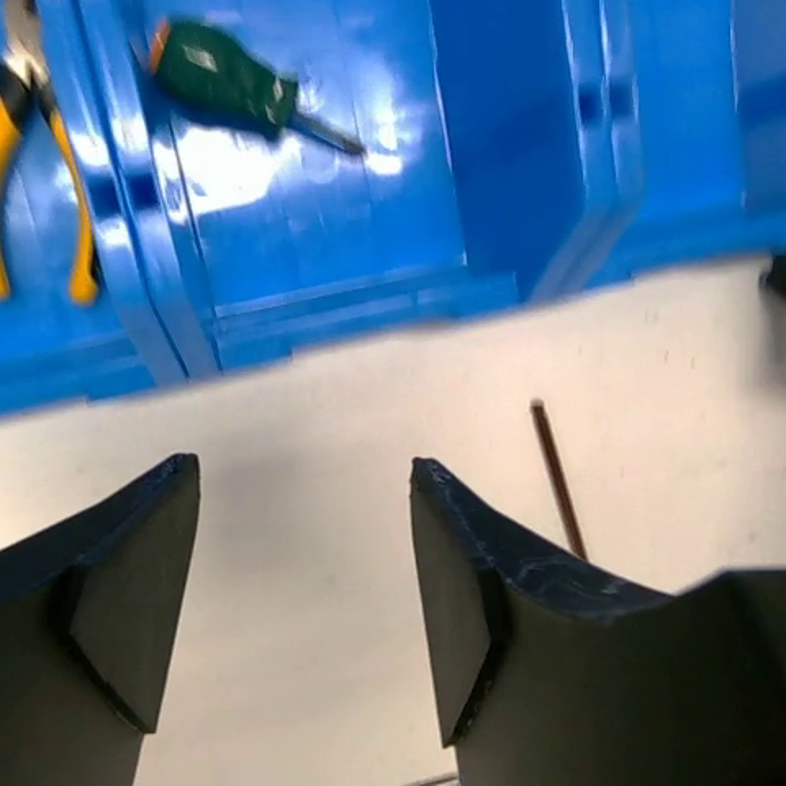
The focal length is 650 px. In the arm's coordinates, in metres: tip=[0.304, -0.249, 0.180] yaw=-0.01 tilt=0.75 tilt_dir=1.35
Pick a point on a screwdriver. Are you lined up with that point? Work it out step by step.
Screwdriver: pixel (200, 66)
Where the gripper would land, going straight down: (251, 380)
Error right in the picture ≈ -0.020 m
Error up in the picture ≈ 0.132 m
Picture right, in the arm's axes = (cos(yaw), sin(yaw)) = (cos(-0.01), sin(-0.01)) = (1.000, -0.010)
Picture up, in the arm's axes = (-sin(yaw), cos(yaw)) = (0.010, 1.000)
Move = error right × picture right + error up × picture up = -0.020 × (1.000, -0.010) + 0.132 × (0.010, 1.000) = (-0.019, 0.132) m
Goal = tip + move = (0.304, -0.249) + (-0.019, 0.132) = (0.285, -0.117) m
Length of the move = √((-0.019)² + 0.132²) = 0.133 m
Lined up (within 0.02 m)? 0.133 ≥ 0.02, so no
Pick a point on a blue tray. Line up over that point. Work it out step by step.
Blue tray: pixel (569, 146)
Where the gripper would land, going straight down: (251, 380)
Error right in the picture ≈ 0.097 m
Error up in the picture ≈ 0.089 m
Picture right, in the arm's axes = (cos(yaw), sin(yaw)) = (cos(-0.01), sin(-0.01)) = (1.000, -0.010)
Picture up, in the arm's axes = (-sin(yaw), cos(yaw)) = (0.010, 1.000)
Move = error right × picture right + error up × picture up = 0.097 × (1.000, -0.010) + 0.089 × (0.010, 1.000) = (0.098, 0.088) m
Goal = tip + move = (0.304, -0.249) + (0.098, 0.088) = (0.402, -0.161) m
Length of the move = √(0.098² + 0.088²) = 0.132 m
Lined up already (within 0.02 m)? 0.132 ≥ 0.02, so no
